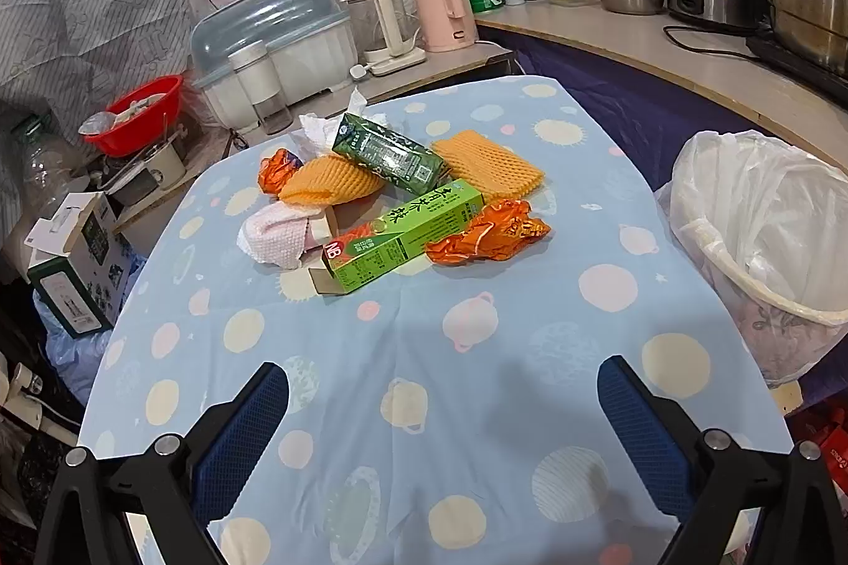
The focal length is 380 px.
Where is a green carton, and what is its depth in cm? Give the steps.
Location: (368, 251)
Edges: (312, 280), (478, 192)
Size in pixels = √((478 − 312)² + (280 − 192)²) = 188 px
Real size ≈ 16.7 cm
Depth = focal length × real size ÷ size in pixels = 380 × 16.7 ÷ 188 = 33.8 cm
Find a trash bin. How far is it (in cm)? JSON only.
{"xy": [751, 206], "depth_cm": 35.1}
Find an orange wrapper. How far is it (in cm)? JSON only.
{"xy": [277, 170], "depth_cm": 45.1}
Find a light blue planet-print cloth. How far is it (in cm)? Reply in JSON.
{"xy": [444, 476], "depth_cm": 20.4}
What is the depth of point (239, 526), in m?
0.19
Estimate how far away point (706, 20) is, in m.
0.56
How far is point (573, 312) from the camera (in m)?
0.27
